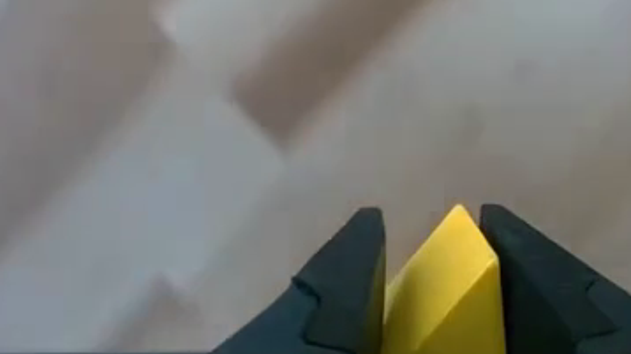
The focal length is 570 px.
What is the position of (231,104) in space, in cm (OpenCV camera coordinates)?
(-1.8, -1.6, 12.8)

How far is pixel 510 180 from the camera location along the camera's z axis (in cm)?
11.9

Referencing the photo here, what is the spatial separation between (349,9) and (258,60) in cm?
2.3

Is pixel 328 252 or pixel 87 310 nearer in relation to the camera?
pixel 328 252

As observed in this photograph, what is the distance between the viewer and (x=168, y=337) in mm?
134

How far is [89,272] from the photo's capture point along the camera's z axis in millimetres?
137

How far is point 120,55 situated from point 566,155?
10.1cm

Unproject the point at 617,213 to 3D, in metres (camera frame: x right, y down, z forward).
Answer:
(0.064, 0.008, 0.115)

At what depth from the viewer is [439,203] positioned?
0.122 m

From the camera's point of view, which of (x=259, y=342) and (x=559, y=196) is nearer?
(x=259, y=342)

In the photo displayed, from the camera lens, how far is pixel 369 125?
0.405ft

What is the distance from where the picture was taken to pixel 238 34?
127 mm

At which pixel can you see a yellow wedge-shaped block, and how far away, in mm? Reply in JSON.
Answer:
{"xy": [439, 319], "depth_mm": 83}

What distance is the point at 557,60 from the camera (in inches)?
4.54

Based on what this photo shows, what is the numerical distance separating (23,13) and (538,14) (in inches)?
4.56

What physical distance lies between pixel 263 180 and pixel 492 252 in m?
0.057

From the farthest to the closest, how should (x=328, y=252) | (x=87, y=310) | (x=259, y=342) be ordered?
(x=87, y=310)
(x=328, y=252)
(x=259, y=342)

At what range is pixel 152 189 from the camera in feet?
0.436
